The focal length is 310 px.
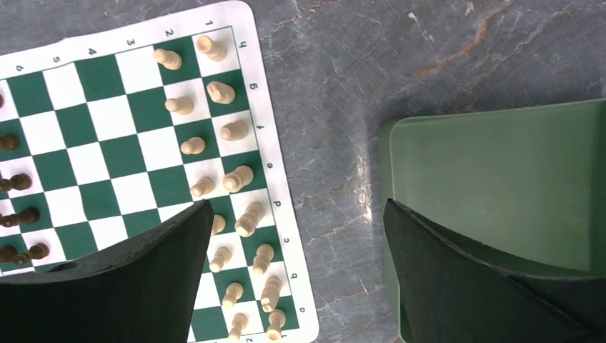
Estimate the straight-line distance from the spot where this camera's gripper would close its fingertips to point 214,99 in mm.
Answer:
142

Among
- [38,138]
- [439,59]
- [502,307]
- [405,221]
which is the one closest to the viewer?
[502,307]

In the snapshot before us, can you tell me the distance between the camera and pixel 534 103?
0.27m

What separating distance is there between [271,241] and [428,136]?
176 mm

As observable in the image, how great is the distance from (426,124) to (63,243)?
37.5 cm

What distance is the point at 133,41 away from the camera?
27.6 cm

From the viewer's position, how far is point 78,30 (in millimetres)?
279

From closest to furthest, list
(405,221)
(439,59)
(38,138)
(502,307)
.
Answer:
(502,307) < (405,221) < (439,59) < (38,138)

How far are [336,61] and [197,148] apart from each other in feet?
0.48

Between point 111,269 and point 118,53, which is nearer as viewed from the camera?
point 111,269

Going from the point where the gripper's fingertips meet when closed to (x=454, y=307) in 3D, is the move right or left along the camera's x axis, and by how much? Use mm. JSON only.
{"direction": "right", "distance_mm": 43}

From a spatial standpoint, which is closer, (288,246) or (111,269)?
(111,269)

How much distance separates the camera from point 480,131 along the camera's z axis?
0.897 ft

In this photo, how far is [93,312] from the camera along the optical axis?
0.06 metres

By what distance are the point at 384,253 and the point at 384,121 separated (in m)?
0.12

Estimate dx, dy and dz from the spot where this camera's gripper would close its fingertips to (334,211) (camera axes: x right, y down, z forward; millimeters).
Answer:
(33, 20, 143)

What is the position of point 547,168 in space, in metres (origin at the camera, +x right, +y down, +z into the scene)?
(0.221, -0.003, 0.275)

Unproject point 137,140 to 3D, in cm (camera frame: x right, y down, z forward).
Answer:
(-15.5, -3.0, 29.0)

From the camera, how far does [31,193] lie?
0.998ft

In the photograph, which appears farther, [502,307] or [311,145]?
[311,145]

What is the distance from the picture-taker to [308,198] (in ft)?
0.96

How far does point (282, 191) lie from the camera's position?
290 millimetres

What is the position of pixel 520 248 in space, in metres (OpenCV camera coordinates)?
(0.206, 0.072, 0.287)

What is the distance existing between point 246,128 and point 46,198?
0.22 meters

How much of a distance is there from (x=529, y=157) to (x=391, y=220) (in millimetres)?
217

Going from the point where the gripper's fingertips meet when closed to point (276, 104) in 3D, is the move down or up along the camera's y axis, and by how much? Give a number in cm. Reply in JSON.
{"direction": "up", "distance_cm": 7.9}

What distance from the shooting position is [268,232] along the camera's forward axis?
0.30m
